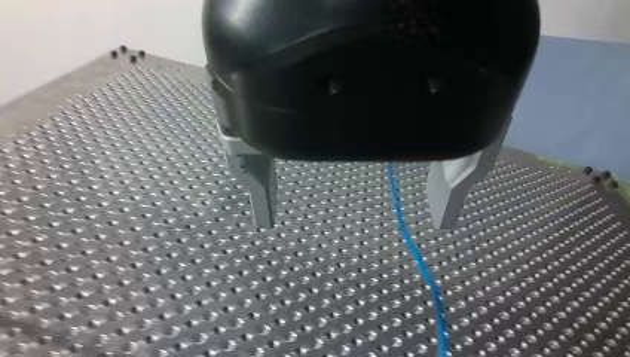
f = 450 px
Which is at less depth: the spot at 147,189 or the spot at 190,128?
The spot at 147,189
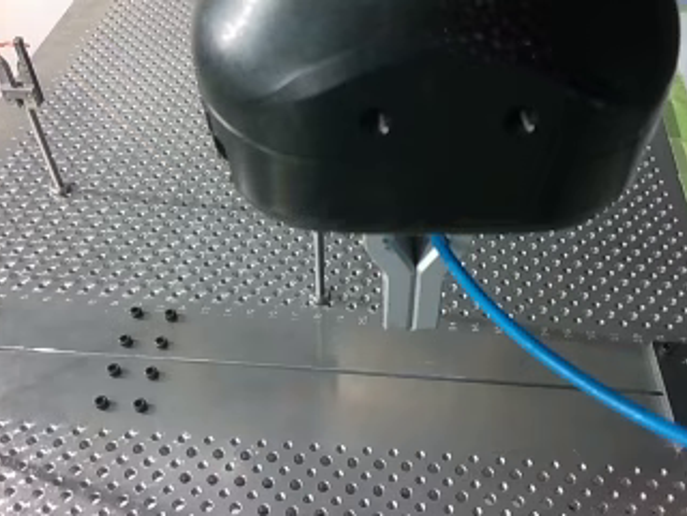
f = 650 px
Which is at less depth: the spot at 149,267 or the spot at 546,439?
The spot at 546,439
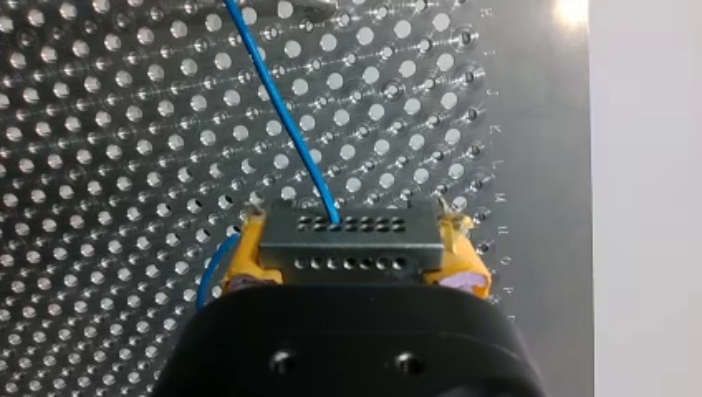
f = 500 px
Which is at less depth: the spot at 620,288 or the spot at 396,53?
The spot at 396,53
